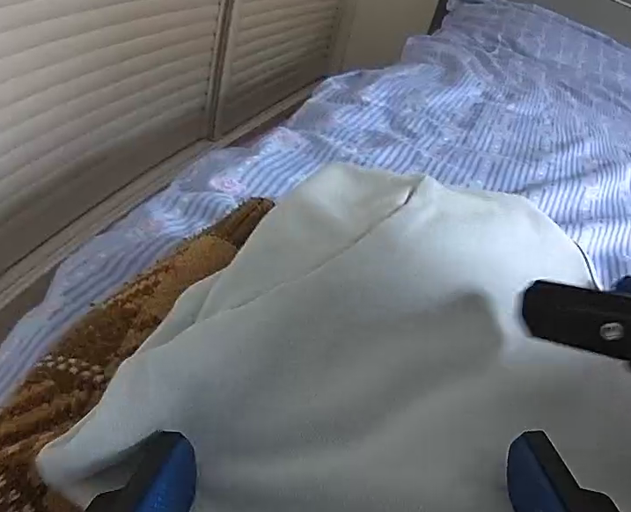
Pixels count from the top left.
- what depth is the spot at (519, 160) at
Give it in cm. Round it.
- About 49 centimeters from the camera.
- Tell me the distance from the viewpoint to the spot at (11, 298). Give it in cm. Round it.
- Estimated at 88 centimeters.
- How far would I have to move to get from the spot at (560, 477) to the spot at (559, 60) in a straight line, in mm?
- Approximately 1282 millimeters.
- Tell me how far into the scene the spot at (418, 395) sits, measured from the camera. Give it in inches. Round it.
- 5 inches, roughly.
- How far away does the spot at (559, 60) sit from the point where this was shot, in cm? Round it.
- Approximately 114 centimeters.
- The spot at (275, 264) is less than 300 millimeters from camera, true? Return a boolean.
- true
